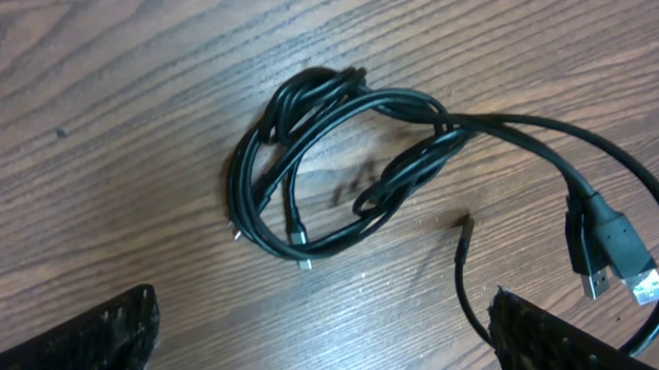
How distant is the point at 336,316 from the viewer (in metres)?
0.232

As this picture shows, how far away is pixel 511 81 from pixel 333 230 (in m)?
0.166

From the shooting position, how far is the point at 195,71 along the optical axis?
0.642 ft

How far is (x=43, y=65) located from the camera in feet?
0.586

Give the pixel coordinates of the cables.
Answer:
(340, 162)

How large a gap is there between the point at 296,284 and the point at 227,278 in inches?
1.73

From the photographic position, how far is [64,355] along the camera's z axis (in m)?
0.062

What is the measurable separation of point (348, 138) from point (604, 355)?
0.175 metres

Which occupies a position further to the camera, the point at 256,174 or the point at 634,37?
the point at 634,37

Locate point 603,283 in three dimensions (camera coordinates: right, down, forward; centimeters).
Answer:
(12.6, 4.5, 15.5)

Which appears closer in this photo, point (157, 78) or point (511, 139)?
point (511, 139)

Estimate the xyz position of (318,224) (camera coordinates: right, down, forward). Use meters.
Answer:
(-0.007, 0.025, 0.222)

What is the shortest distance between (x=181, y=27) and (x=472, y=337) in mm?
289

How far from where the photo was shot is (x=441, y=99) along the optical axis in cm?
23.3

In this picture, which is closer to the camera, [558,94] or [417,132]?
[417,132]

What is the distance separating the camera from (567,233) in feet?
0.504

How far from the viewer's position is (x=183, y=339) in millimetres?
210

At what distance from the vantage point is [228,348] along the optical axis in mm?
217
